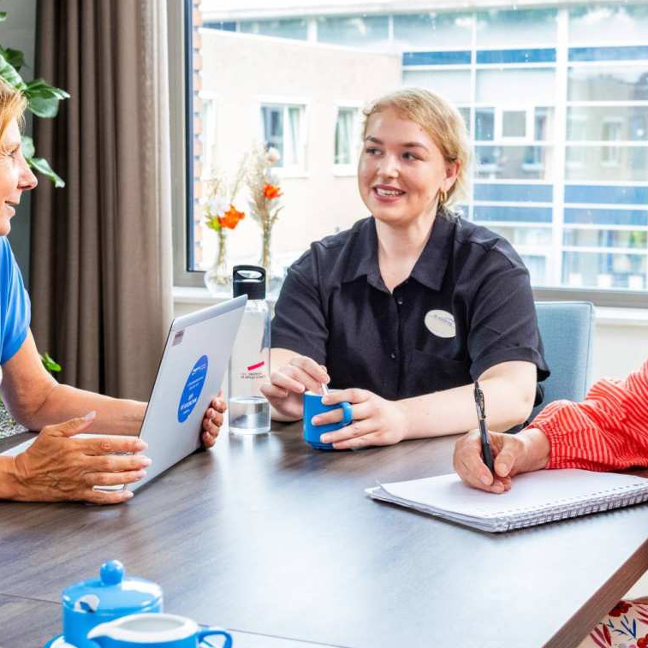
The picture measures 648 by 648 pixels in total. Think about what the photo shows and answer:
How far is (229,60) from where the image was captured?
13.4 feet

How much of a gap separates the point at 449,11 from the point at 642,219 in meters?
0.90

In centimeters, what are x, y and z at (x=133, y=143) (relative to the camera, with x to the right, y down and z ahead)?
(-60, -56, 366)

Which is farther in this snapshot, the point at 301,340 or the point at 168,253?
the point at 168,253

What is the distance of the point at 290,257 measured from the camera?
3.98 m

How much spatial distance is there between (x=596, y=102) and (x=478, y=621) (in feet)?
8.85

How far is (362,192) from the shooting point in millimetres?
2370

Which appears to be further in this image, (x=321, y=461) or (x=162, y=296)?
(x=162, y=296)

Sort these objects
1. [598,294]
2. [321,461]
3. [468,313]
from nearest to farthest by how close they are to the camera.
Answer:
1. [321,461]
2. [468,313]
3. [598,294]

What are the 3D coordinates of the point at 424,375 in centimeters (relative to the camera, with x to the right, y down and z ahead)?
(20, 10, 229)

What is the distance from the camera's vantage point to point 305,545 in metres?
1.38

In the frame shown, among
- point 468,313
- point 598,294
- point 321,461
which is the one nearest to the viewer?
point 321,461

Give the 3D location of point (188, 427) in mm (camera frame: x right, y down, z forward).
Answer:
(-207, 158, 1781)

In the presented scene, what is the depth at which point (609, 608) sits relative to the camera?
129 cm

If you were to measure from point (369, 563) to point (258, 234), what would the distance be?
272 centimetres

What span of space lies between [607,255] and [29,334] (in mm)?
2036

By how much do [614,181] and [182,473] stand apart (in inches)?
87.6

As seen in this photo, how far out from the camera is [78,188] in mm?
3770

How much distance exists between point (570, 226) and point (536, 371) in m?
1.55

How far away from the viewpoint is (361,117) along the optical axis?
8.29ft

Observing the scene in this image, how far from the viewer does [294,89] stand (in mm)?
3998

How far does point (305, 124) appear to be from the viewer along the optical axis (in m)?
4.00

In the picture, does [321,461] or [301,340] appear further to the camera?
[301,340]
